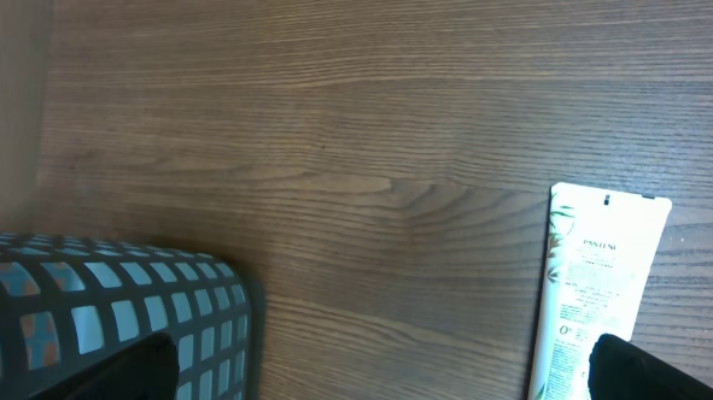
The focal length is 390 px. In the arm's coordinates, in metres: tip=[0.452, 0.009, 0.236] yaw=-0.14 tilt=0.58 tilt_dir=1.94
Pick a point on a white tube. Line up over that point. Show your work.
White tube: at (606, 224)
Spot straight below the gripper: (464, 272)
Offset right in the picture ≈ 0.102 m
Offset up in the picture ≈ 0.039 m
Picture right, in the arm's axes = (cos(yaw), sin(yaw)) = (cos(-0.14), sin(-0.14)) = (0.990, -0.140)
Picture up, in the arm's axes = (-sin(yaw), cos(yaw)) = (0.140, 0.990)
Move = offset right * picture right + offset up * picture up = 0.102 * (0.990, -0.140) + 0.039 * (0.140, 0.990) = (0.106, 0.024) m
New position = tip + move = (0.452, 0.009) + (0.106, 0.024) = (0.558, 0.033) m
Length of the move = sqrt(0.106^2 + 0.024^2) = 0.109 m
Lined up before the move (within 0.02 m)? 0.109 >= 0.02, so no
